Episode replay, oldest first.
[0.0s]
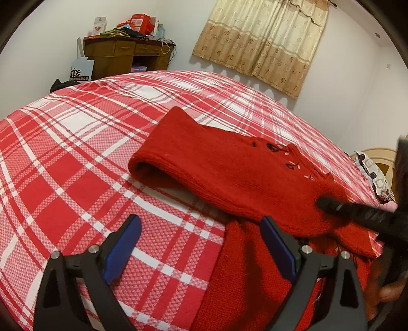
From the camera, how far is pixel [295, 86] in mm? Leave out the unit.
1520
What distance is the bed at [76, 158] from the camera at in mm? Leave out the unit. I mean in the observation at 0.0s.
124
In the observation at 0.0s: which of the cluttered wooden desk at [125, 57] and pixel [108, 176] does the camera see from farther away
cluttered wooden desk at [125, 57]
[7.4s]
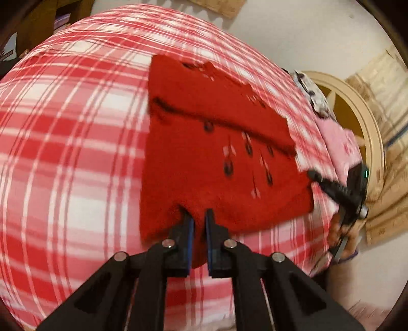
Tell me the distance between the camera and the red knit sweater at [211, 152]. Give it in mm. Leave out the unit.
238
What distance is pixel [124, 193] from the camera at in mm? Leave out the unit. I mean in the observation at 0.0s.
122
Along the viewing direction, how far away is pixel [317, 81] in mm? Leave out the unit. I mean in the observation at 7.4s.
1182
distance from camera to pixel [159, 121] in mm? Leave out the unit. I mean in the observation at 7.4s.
216
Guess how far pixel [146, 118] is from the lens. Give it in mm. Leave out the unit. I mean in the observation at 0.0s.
218
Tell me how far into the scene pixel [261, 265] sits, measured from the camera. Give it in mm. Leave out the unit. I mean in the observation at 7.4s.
66
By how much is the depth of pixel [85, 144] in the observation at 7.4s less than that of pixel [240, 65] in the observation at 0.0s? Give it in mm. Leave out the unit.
1473
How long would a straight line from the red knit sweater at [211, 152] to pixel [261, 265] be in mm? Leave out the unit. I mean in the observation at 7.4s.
190
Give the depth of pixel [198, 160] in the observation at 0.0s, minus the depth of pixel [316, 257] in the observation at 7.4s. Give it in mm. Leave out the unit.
-135
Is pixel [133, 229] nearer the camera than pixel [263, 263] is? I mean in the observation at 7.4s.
no
